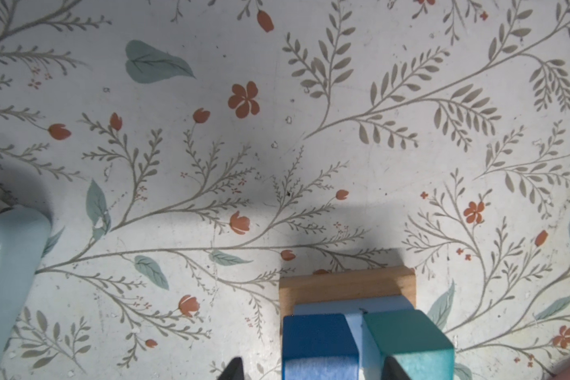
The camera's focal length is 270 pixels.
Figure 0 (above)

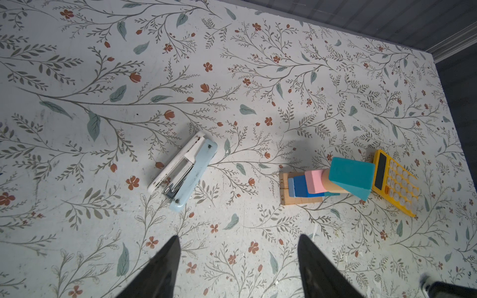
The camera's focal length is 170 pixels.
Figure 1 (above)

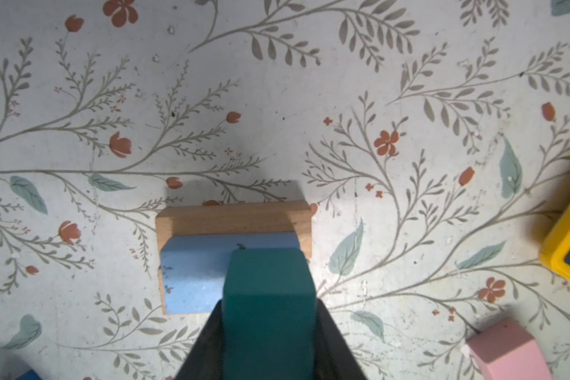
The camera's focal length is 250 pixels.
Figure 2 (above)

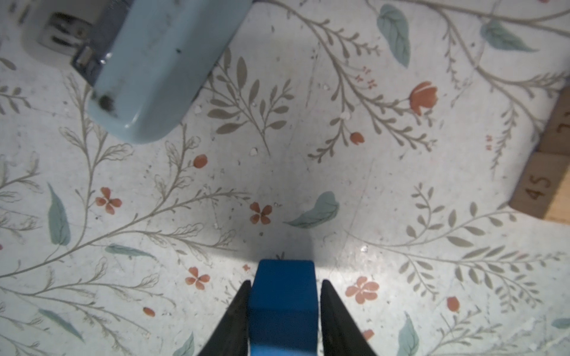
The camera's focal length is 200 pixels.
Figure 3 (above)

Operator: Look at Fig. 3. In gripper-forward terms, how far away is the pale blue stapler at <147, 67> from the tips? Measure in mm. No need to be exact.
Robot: 10 millimetres
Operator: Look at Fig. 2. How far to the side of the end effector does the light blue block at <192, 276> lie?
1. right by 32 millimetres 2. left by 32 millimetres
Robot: 2.
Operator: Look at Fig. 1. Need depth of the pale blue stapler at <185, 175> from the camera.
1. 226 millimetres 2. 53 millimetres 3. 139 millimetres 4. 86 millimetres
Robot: 1.
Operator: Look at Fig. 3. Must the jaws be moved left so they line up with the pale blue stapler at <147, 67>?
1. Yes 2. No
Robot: 1.
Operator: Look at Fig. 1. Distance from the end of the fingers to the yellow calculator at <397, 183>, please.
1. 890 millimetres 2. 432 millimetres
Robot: 2.
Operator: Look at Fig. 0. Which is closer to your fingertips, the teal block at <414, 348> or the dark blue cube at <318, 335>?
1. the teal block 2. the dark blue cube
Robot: 2.
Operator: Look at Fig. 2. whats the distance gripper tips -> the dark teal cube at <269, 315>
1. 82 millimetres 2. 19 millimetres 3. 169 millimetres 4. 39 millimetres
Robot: 2.
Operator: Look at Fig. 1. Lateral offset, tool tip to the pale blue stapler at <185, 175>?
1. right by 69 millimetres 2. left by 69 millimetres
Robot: 2.
